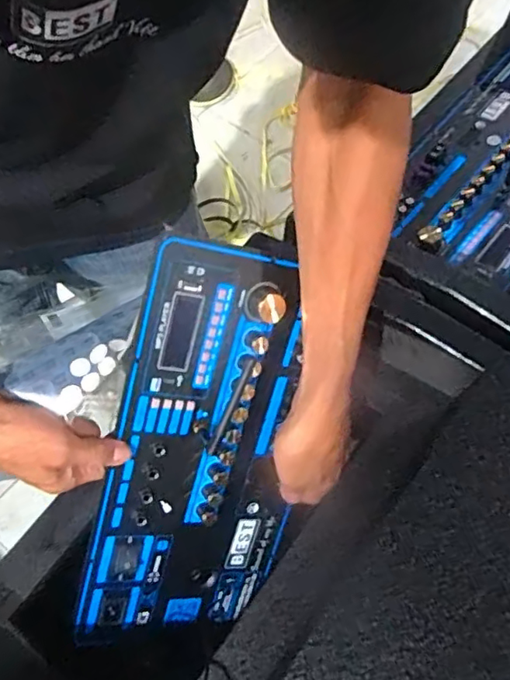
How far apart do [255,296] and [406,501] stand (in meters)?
0.190

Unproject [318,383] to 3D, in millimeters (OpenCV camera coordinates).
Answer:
(46, 33, 423)

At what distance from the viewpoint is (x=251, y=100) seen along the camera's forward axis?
157.7 cm

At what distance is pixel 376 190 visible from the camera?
1.213ft

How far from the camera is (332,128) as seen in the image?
1.206ft

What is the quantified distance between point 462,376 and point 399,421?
67mm

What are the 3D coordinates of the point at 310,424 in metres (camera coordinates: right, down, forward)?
(0.041, 0.064, 0.429)

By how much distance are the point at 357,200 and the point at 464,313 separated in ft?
0.608

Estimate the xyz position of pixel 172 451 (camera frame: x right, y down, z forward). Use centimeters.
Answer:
(-6.8, 9.2, 45.3)

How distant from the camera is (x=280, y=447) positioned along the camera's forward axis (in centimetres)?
45.1

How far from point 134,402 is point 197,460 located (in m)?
0.081

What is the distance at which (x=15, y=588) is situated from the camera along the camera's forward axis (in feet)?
1.545

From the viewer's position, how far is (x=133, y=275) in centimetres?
52.6

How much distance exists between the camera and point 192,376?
440 millimetres

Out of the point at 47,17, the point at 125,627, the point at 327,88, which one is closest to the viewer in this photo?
the point at 47,17

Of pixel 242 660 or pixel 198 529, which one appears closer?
pixel 242 660

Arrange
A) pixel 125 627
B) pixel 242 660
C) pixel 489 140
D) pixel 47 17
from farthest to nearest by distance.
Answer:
pixel 489 140, pixel 125 627, pixel 242 660, pixel 47 17

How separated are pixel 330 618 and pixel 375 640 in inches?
1.27

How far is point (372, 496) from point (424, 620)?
0.109 metres

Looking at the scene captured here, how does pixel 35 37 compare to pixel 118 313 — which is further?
pixel 118 313

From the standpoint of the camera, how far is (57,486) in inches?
15.80

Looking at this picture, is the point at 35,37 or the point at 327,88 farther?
the point at 327,88

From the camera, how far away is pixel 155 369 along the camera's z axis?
0.426 meters
